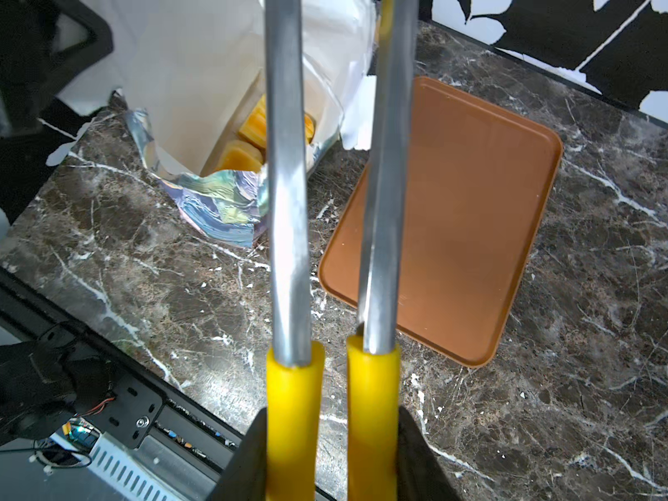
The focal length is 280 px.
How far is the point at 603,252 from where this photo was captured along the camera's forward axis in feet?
1.412

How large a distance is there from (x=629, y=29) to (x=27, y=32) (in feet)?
2.226

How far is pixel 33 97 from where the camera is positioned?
12.3cm

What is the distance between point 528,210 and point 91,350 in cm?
67.1

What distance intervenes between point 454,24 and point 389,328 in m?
0.662

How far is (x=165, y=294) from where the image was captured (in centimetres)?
41.2

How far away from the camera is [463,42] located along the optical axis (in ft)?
1.691

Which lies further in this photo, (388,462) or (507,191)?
(507,191)

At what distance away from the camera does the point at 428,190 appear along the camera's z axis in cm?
44.6

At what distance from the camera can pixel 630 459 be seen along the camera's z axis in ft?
1.205

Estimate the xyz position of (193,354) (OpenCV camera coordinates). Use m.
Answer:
(-0.200, 0.139, 0.394)

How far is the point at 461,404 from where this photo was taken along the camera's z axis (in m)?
0.381

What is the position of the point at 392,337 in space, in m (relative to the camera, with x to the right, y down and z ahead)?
(0.015, 0.021, 0.071)

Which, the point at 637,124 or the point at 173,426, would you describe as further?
the point at 637,124

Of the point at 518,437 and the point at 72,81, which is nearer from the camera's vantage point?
the point at 72,81

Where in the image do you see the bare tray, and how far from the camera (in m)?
[465, 208], 0.440 m

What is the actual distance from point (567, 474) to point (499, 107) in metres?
0.503

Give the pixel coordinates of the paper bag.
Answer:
(192, 65)

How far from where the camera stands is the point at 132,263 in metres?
0.422
